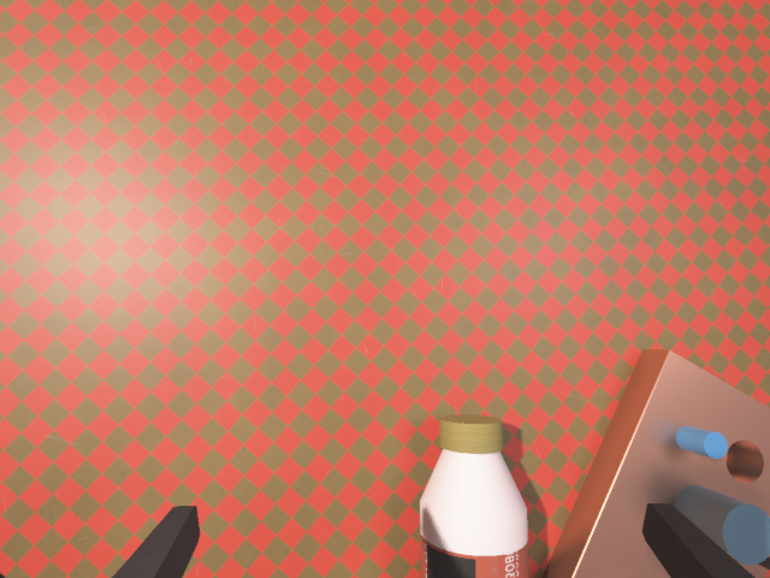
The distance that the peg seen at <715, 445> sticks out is 18 mm.
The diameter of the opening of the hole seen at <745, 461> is 21 mm.
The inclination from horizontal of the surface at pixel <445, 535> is 44°.
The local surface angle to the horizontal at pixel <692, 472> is 0°.
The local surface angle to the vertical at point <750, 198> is 90°.
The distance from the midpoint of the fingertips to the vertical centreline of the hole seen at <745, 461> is 193 mm.
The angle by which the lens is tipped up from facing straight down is 10°.
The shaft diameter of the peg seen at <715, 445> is 12 mm.
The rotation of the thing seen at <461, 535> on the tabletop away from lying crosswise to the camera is 90°.
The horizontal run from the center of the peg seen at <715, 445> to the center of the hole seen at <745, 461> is 33 mm.
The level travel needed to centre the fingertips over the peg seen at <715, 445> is 161 mm.
